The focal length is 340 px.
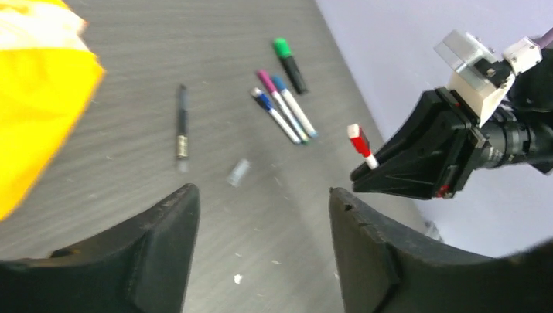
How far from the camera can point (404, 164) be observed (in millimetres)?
326

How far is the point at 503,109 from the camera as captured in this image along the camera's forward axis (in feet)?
1.080

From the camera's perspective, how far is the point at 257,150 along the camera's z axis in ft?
1.590

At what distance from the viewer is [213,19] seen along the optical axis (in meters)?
0.511

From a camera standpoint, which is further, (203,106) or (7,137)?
(203,106)

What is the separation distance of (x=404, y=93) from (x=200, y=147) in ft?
1.692

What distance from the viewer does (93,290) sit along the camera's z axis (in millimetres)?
60

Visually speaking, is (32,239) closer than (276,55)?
Yes

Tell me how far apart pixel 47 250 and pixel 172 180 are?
136 mm

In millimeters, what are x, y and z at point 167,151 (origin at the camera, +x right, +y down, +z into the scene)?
(-126, -5, 384)

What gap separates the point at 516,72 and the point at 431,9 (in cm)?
48.4

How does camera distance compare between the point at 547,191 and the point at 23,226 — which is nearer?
the point at 23,226

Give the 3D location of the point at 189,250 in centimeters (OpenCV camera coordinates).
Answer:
(-3.5, 3.8, 13.4)

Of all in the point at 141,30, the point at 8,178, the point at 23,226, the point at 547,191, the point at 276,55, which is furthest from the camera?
the point at 547,191

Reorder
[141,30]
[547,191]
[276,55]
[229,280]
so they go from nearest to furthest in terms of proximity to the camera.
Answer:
[229,280]
[141,30]
[276,55]
[547,191]

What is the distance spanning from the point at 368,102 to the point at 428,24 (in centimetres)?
20.1

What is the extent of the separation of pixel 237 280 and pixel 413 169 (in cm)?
23.2

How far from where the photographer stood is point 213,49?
19.34 inches

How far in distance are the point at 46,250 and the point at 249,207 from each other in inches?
8.99

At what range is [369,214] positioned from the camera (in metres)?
0.107

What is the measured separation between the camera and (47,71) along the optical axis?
0.271 m

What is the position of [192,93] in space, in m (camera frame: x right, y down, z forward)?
(-0.110, -0.082, 0.437)

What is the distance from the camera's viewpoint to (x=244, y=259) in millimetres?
406
